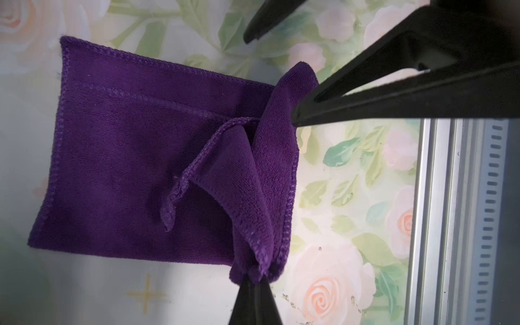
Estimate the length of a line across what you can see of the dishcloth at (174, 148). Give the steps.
Actual size ≈ 16.1 cm
Opposite edges: (157, 260), (188, 67)
Size in the image = √((188 - 157)² + (260 - 67)²) = 195 px
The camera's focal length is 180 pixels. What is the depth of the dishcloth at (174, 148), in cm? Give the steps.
Depth = focal length · actual size / size in the image = 180 · 16.1 / 195 = 14.9 cm
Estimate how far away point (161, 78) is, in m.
0.155
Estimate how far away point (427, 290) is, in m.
0.222
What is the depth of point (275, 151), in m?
0.136
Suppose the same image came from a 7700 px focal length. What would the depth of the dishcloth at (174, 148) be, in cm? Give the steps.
Depth = focal length · actual size / size in the image = 7700 · 16.1 / 195 = 635.7 cm
